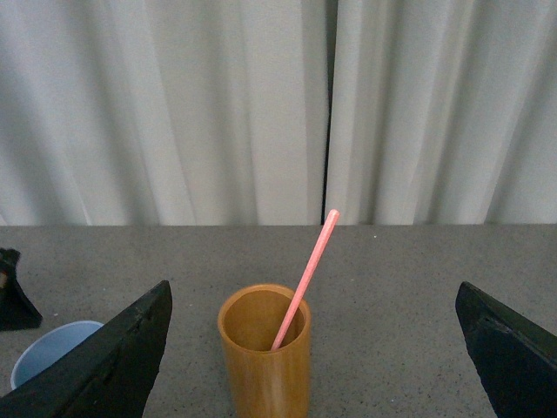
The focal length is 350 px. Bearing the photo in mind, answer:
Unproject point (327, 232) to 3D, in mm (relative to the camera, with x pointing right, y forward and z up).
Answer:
(41, 296, -16)

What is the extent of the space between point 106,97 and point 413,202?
0.573 m

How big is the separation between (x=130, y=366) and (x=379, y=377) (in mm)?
377

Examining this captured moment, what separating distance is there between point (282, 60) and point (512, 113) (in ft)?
1.220

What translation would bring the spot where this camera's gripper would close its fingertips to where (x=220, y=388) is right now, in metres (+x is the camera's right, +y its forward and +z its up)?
(-0.073, 0.282, -0.172)

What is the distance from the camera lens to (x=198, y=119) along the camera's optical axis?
0.571 metres

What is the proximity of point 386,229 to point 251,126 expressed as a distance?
31.4cm

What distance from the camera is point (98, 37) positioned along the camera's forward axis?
0.530m

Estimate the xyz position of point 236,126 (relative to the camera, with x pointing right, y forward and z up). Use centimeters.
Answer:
(-7.4, 60.5, 15.1)

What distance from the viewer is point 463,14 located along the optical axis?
48.4cm

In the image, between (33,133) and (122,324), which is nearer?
(122,324)

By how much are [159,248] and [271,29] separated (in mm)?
403

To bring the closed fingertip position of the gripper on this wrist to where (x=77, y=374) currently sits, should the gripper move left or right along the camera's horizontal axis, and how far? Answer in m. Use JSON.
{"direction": "left", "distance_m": 0.046}

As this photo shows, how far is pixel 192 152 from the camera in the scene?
0.597 meters

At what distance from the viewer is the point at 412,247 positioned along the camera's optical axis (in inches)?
23.73

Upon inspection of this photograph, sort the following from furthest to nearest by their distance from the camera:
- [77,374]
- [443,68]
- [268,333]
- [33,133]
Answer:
[33,133]
[443,68]
[268,333]
[77,374]

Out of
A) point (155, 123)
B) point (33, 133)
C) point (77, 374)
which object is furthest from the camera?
point (33, 133)

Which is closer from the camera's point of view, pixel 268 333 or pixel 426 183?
pixel 268 333

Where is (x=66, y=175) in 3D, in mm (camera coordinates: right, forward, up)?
(-397, 643, 71)

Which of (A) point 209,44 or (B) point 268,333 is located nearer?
(B) point 268,333

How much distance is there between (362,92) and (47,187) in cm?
62.3

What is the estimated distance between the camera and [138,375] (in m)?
0.081

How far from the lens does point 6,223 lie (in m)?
0.696

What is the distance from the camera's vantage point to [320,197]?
2.153 ft

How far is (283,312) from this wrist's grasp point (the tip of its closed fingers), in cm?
25.1

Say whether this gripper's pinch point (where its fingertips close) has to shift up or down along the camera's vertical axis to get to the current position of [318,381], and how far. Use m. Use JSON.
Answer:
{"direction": "down", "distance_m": 0.167}

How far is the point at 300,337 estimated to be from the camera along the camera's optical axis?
281 millimetres
